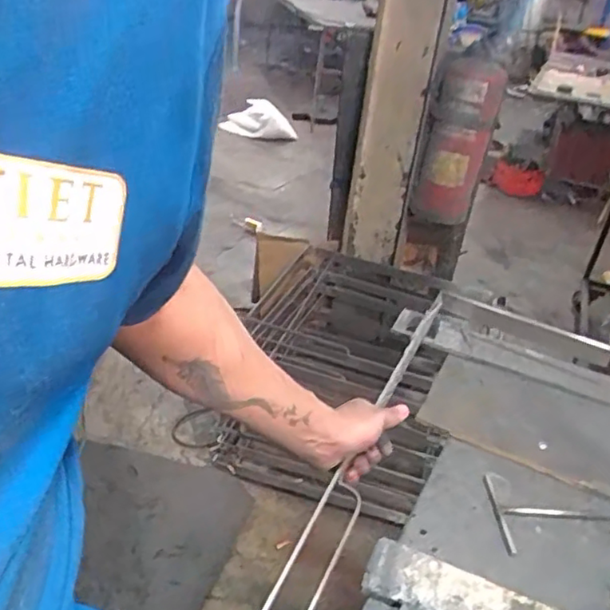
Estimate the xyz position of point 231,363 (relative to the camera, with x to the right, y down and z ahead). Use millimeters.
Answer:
(-63, 50, 541)

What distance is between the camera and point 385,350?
2.078 m

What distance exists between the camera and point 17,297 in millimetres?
194

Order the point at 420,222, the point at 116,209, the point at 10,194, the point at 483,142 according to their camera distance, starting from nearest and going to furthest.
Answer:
the point at 10,194
the point at 116,209
the point at 483,142
the point at 420,222

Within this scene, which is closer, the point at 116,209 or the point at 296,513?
the point at 116,209

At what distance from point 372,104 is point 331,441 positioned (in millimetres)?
1527

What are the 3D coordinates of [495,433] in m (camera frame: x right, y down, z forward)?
(0.228, 0.153, 0.756)

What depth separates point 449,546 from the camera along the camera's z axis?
61.7 centimetres

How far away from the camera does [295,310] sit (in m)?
2.131

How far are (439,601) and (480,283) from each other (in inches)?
87.69

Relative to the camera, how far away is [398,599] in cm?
56.0

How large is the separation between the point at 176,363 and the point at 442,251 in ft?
6.205

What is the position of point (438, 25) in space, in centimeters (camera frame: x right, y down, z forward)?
(35.4, -73.9, 167.3)

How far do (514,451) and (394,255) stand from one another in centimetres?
140.2

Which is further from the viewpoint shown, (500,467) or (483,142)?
(483,142)

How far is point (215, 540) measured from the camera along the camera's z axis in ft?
5.333

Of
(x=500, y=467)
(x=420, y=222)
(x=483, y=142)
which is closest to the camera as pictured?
(x=500, y=467)

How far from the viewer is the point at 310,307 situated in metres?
2.134

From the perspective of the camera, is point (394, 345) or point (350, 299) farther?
point (350, 299)

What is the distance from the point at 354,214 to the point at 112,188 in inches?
73.49

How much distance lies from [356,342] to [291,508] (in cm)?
68.6

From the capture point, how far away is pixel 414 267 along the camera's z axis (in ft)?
7.577

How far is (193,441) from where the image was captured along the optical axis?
6.210ft
